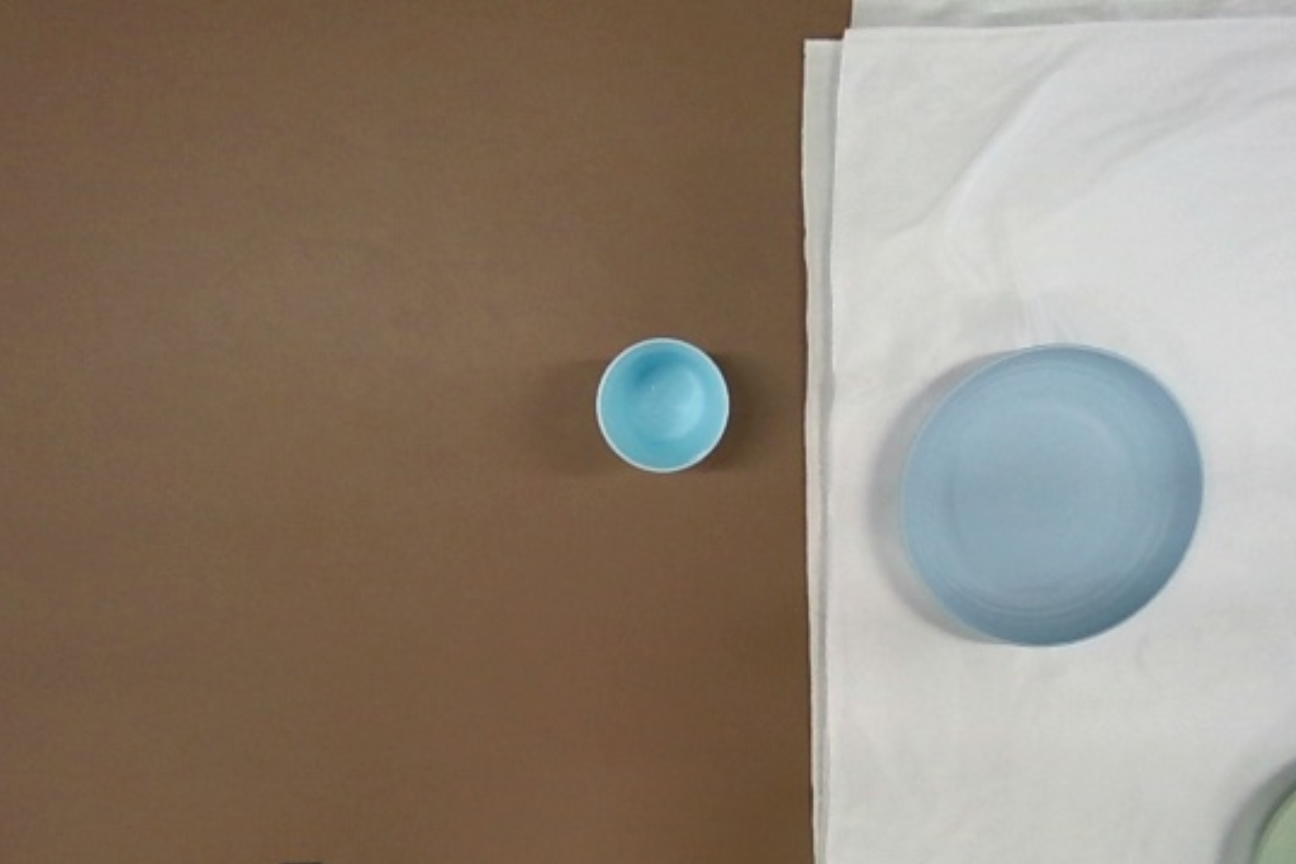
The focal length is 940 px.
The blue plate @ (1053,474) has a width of 7.8 inches.
